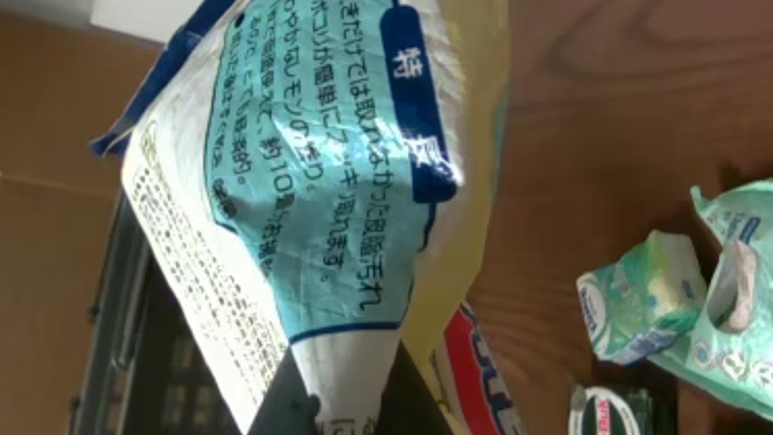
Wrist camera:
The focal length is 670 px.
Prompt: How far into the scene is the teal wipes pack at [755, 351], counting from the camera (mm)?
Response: 313 mm.

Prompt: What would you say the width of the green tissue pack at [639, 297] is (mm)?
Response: 72 mm.

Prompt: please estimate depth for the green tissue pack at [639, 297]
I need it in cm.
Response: 37.7 cm.

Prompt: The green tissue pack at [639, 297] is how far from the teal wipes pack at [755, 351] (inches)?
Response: 2.7 in.

